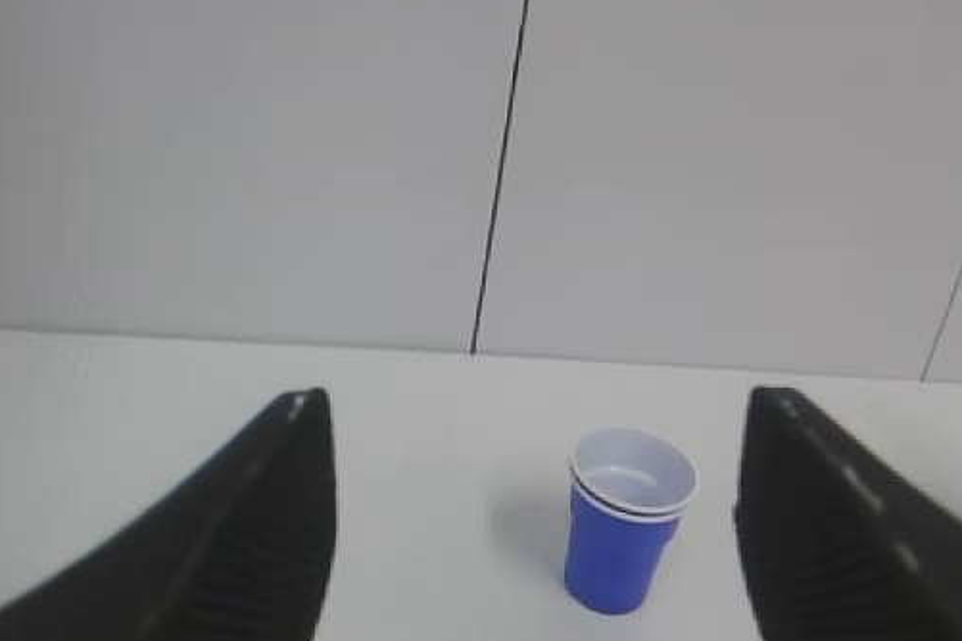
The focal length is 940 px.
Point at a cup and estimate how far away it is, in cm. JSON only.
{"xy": [630, 480], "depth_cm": 56.5}
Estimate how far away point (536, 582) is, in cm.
55.7
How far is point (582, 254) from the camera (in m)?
0.75
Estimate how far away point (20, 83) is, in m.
0.65
